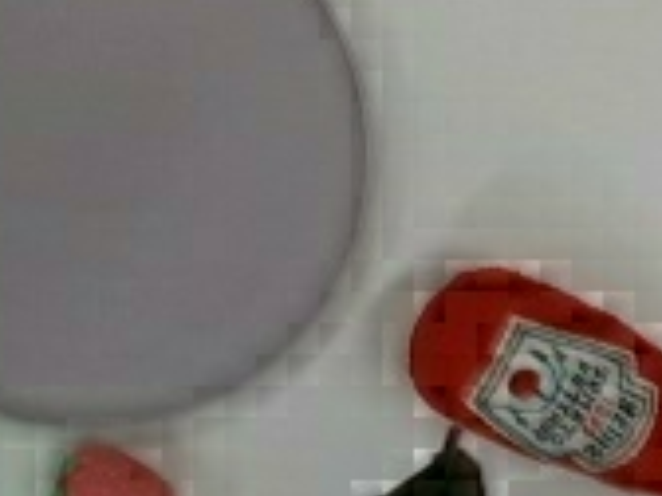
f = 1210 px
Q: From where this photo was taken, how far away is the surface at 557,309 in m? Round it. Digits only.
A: 0.51
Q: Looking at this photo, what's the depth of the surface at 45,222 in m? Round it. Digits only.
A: 0.52
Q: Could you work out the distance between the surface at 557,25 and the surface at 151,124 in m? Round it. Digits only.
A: 0.18
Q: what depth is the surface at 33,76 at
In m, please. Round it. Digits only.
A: 0.51
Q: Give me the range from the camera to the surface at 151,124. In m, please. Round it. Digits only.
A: 0.52
